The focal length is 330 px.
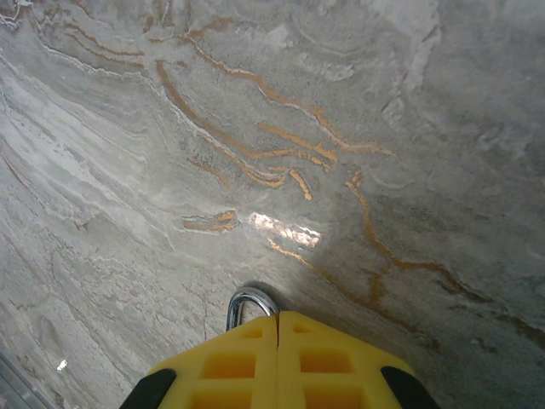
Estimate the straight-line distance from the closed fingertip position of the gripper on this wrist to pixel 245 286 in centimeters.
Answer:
1.6

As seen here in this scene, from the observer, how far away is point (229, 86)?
0.085 m

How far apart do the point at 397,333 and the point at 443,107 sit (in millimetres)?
52

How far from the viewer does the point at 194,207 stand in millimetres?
105

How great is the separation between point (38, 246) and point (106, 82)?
119 mm

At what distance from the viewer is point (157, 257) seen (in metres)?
0.123

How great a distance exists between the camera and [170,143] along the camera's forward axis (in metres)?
0.103

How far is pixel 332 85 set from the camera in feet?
0.233

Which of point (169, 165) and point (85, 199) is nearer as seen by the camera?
point (169, 165)

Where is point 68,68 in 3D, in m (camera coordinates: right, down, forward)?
(-0.076, -0.050, 0.122)

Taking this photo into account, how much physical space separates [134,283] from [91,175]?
0.154 ft

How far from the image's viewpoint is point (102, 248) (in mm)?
143

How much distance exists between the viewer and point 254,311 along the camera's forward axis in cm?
10.3

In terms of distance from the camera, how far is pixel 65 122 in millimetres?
133

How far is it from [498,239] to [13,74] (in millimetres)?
188

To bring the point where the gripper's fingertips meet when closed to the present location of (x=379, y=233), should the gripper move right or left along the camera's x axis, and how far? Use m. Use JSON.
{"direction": "right", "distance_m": 0.023}

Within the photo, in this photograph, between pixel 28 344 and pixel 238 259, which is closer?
pixel 238 259

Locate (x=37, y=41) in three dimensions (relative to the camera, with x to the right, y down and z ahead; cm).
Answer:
(-9.2, -6.3, 12.8)

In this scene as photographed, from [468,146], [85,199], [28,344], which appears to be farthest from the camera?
[28,344]

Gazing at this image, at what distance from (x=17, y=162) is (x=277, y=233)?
0.507ft

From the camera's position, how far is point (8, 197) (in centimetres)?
18.5

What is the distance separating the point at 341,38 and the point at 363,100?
0.013 m

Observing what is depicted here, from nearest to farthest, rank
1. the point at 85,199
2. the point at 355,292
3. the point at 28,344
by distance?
the point at 355,292 < the point at 85,199 < the point at 28,344

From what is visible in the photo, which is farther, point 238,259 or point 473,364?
point 238,259

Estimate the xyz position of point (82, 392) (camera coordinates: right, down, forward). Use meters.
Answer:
(-0.120, 0.118, 0.205)

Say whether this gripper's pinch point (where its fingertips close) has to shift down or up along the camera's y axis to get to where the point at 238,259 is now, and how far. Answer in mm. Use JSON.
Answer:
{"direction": "up", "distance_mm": 19}

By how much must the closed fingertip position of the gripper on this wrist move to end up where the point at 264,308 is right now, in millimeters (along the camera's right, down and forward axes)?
(-4, -5, 3)
